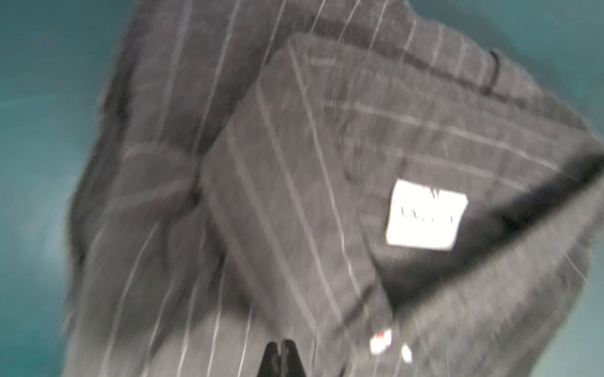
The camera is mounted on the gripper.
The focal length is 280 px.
Question: Nearer to camera: the spot at x=208, y=135, or the label at x=426, y=215?
Answer: The spot at x=208, y=135 is nearer.

Question: Depth comparison between the spot at x=580, y=255 and the spot at x=317, y=86: which is farther?
Answer: Probably the spot at x=580, y=255.

Question: Quick check: how far is the label at x=426, y=215 from the spot at x=5, y=295? No need to be exact.
Answer: Estimated: 0.19 metres.

Question: How far off is the spot at x=177, y=93 from whoever took this picture? No need to be exact.
Answer: Maybe 0.09 metres.

Question: Give me the direct distance from the spot at x=208, y=135 to the spot at x=317, y=86. No need to be exact.
Answer: I get 0.04 metres.

Question: Based on this photo, what's the distance between the spot at x=363, y=183 and the spot at x=580, y=255? No need to be exact.
Answer: Around 0.13 metres.

Question: Guess how far the spot at x=213, y=144 is from the lens. No need to be exact.
Answer: The depth is 0.10 metres.

